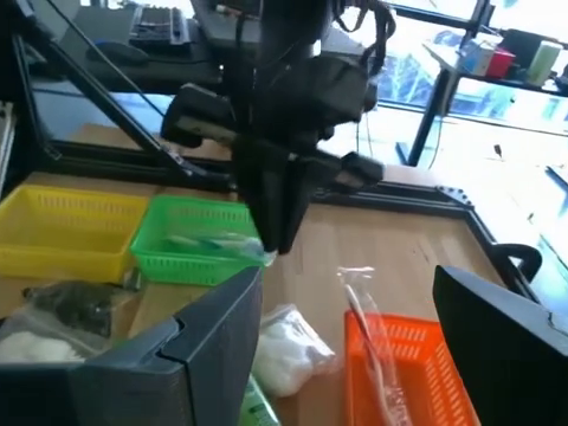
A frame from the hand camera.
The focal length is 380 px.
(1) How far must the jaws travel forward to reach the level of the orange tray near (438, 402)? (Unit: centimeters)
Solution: The axial distance from the jaws to the orange tray near (438, 402) is 18.8 cm.
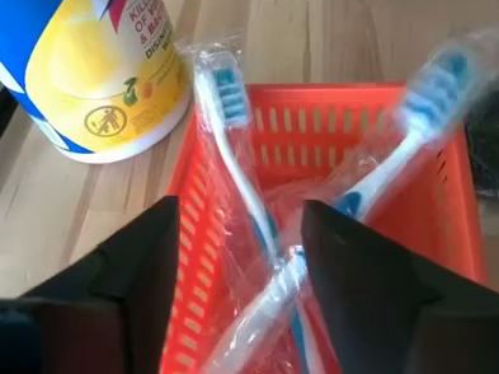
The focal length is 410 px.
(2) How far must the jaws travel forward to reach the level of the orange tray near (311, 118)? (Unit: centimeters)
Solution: The axial distance from the jaws to the orange tray near (311, 118) is 9.7 cm.
